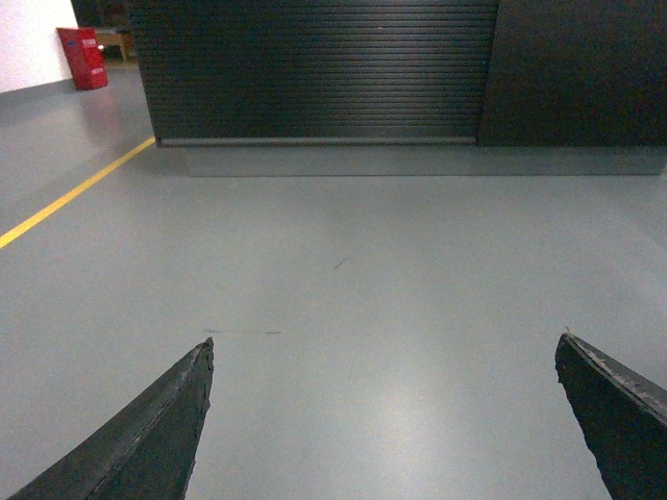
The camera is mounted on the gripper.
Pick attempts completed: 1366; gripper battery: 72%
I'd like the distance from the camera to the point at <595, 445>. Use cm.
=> about 8.3 centimeters
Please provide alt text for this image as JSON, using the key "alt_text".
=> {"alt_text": "A smooth grey floor with a yellow line at the left, a dark ribbed structure at the back, and two black ribbed gripper fingers in the foreground."}
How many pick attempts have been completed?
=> 1366 pick attempts
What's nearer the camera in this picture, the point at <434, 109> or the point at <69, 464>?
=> the point at <69, 464>
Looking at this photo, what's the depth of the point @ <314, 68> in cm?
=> about 152.9 centimeters
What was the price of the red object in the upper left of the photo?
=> The photo cannot show that.
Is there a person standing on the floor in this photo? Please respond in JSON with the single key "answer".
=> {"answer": "no"}
